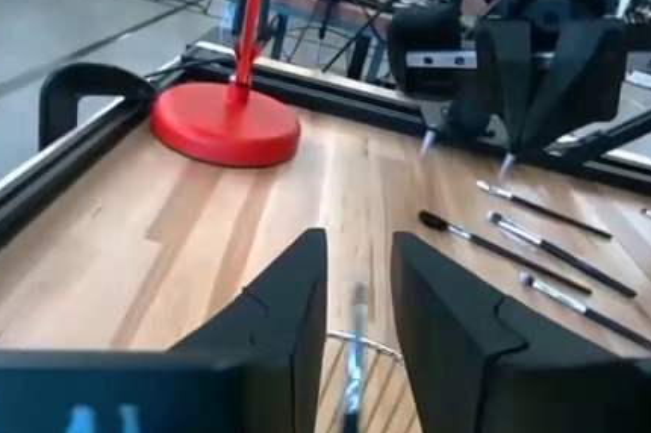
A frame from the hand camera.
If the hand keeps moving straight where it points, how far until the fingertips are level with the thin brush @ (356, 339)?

5.8 inches.

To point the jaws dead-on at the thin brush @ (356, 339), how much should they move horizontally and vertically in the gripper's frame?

Right 0.4 inches; down 5.6 inches.

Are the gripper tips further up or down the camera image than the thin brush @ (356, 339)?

Up.

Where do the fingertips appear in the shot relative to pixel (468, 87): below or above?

Below.

